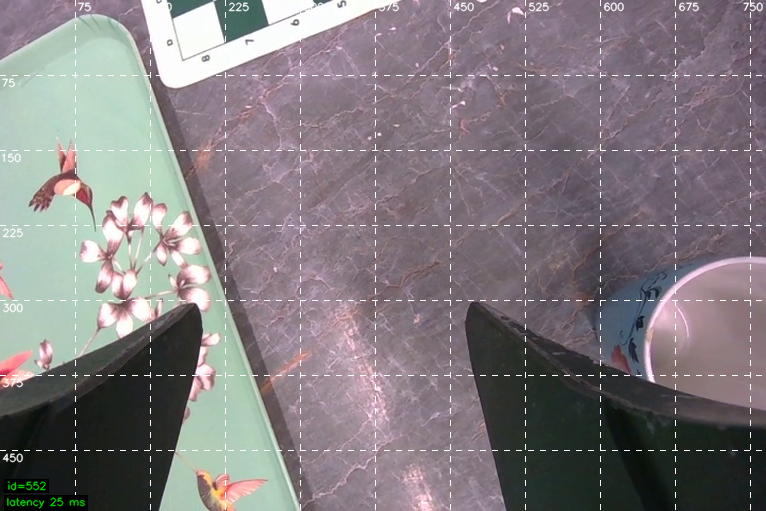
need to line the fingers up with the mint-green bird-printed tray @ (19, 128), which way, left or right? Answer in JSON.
{"estimate": "left"}
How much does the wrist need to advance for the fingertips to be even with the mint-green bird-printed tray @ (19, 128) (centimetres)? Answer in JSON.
{"estimate_cm": 24.6}
